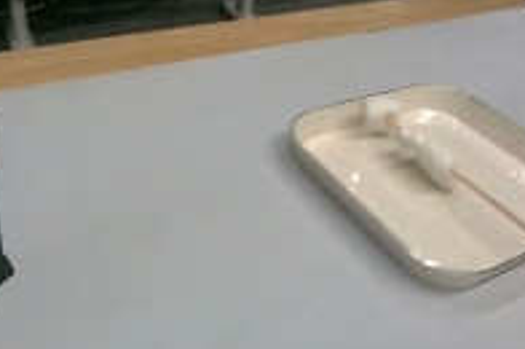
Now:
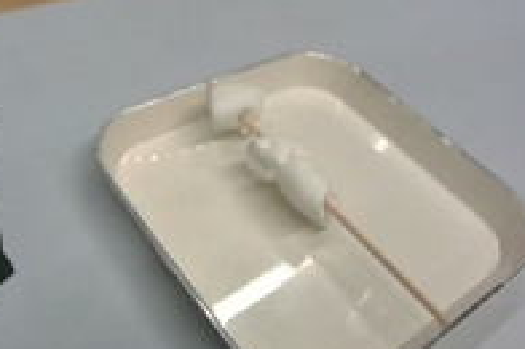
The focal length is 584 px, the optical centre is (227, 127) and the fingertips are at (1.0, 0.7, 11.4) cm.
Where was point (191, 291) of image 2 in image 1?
[367, 208]
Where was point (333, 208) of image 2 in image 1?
[458, 174]
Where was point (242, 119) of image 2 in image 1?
[387, 121]
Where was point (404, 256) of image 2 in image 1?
[513, 213]
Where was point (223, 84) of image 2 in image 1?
[373, 98]
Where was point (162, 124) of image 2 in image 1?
[331, 124]
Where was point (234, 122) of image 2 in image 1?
[381, 123]
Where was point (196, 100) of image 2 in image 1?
[353, 110]
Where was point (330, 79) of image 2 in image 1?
[449, 103]
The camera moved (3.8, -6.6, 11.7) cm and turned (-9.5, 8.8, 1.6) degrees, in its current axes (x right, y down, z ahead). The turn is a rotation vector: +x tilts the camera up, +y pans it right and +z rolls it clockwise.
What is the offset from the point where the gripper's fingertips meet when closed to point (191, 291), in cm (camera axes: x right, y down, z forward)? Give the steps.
Match in image 1: (367, 208)
Lens distortion: small
Without the rotation = (367, 208) rotated by (9.5, -8.8, -1.6) degrees = (275, 107)
Shift in y = 107 - 291 = -184 px
Pixels from centre = 107 - 127 = -20 px
Depth = (focal length * move down - pixels from centre * move ahead) / shift = (584 * (-6.6) - (-20) * 11.7) / (-184) = (-3854.4 - (-234)) / (-184) = -3620.4 / (-184) = 19.7 cm
Right of the camera = (x - centre x) * depth / focal length = (191 - 227) * 19.7 / 584 = -1.2 cm
Down from the camera = (y - centre y) * depth / focal length = (291 - 127) * 19.7 / 584 = 5.5 cm
From the fingertips = (right, down, depth) - fingertips = (-1.2, 5.5, 19.7) - (1.0, 0.7, 11.4) = (-2.2, 4.8, 8.3) cm
Would the fingertips close on that exact spot? no
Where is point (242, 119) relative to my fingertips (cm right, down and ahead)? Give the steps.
Match in image 1: (387, 121)
Lens distortion: small
Without the rotation = (387, 121) rotated by (9.5, -8.8, -1.6) degrees = (294, 21)
Shift in y = 21 - 119 = -98 px
Pixels from centre = 21 - 127 = -106 px
Depth = (focal length * move down - pixels from centre * move ahead) / shift = (584 * (-6.6) - (-106) * 11.7) / (-98) = (-3854.4 - (-1240.2)) / (-98) = -2614.2 / (-98) = 26.7 cm
Right of the camera = (x - centre x) * depth / focal length = (242 - 227) * 26.7 / 584 = 0.7 cm
Down from the camera = (y - centre y) * depth / focal length = (119 - 127) * 26.7 / 584 = -0.4 cm
From the fingertips = (right, down, depth) - fingertips = (0.7, -0.4, 26.7) - (1.0, 0.7, 11.4) = (-0.3, -1.1, 15.3) cm
Would the fingertips close on that exact spot? no
